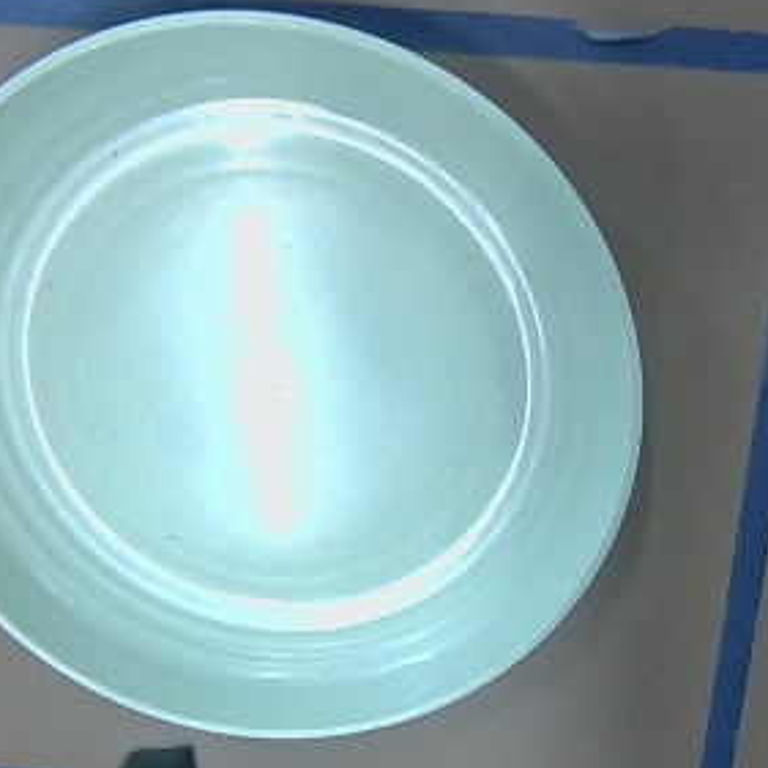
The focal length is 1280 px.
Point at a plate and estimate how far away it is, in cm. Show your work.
Position in the image: (263, 392)
Opposite edges: (259, 15), (259, 733)
Size in pixels = 733 - 15 = 718 px
True size ≈ 19.5 cm
Depth = focal length × true size / size in pixels = 1280 × 19.5 / 718 = 34.8 cm
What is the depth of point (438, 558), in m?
0.36
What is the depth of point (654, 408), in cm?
35.1
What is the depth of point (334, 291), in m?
0.34
